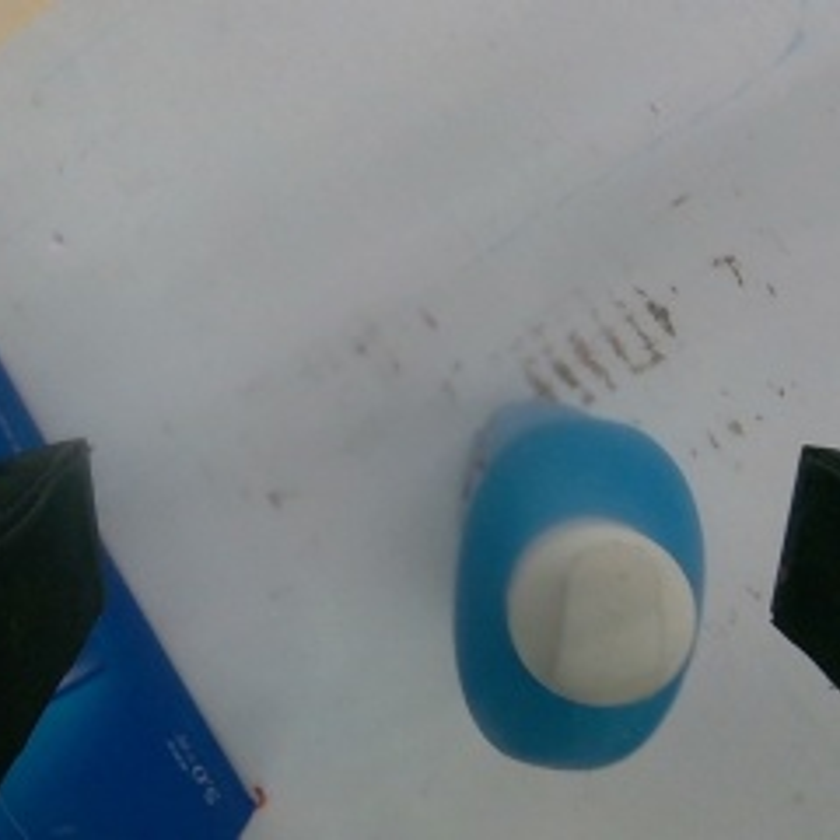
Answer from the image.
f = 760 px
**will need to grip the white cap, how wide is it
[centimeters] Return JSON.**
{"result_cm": 3.2}

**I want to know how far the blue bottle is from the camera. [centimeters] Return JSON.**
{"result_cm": 13.4}

